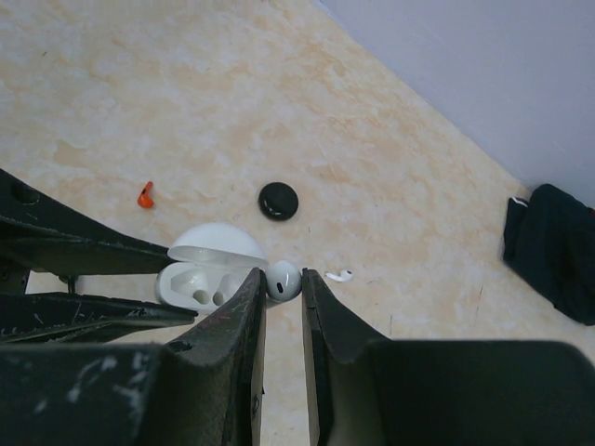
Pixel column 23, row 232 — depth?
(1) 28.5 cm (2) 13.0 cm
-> 2
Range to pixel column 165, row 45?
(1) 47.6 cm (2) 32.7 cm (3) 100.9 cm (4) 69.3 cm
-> 1
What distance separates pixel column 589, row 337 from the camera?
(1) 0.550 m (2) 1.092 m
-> 1
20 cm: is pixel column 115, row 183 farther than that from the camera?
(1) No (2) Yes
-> 2
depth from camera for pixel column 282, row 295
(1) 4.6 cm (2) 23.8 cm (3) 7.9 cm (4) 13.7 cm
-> 4
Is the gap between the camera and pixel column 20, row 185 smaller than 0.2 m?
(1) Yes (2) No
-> 1
